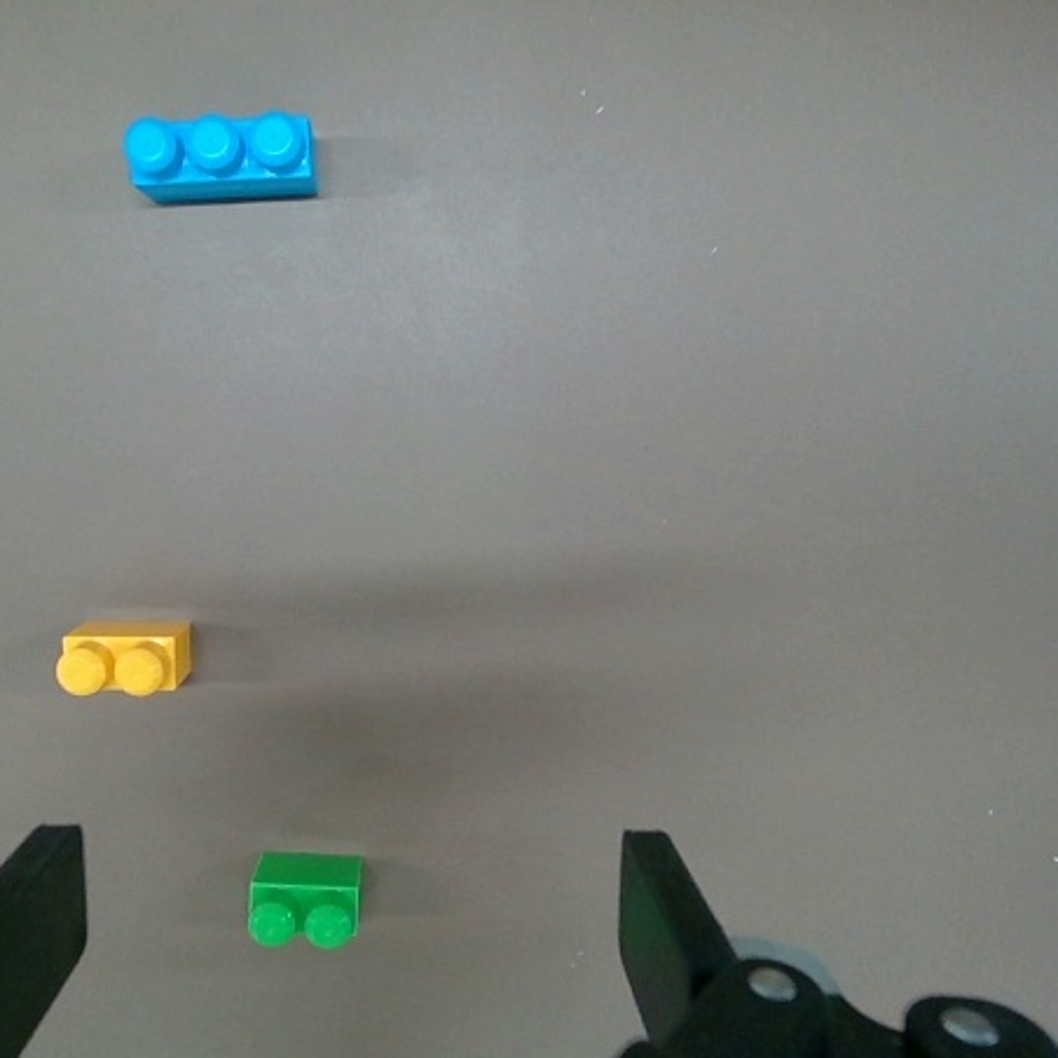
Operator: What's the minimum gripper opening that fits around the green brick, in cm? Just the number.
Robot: 6.5
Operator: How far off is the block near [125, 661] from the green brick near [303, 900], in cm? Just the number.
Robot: 17.2
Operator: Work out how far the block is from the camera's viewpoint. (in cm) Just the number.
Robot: 48.1
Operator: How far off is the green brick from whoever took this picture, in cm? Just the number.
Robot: 51.6
